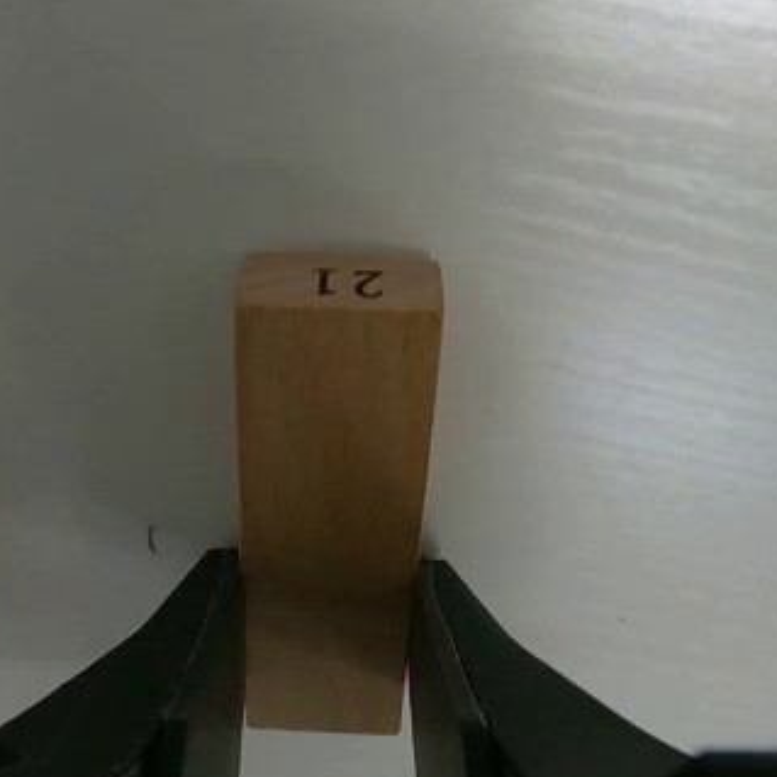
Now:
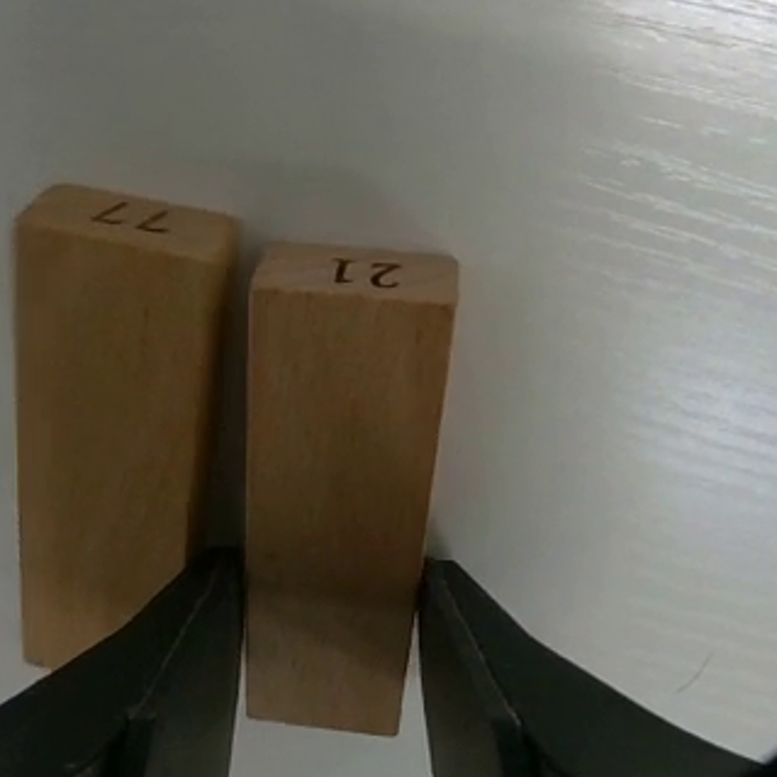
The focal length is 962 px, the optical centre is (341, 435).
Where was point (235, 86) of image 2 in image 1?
out of view
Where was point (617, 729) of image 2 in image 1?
on the gripper
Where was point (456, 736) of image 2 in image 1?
on the gripper
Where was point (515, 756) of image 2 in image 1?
on the gripper
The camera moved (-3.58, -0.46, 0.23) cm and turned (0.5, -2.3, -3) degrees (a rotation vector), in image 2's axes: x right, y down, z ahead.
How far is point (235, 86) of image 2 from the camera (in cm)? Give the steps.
Match in image 1: out of view, so can't triangulate
Depth by eye ≈ 11.1 cm
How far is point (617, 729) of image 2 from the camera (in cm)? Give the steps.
Match in image 1: it moves with the camera, so can't triangulate
Depth by eye ≈ 7.8 cm
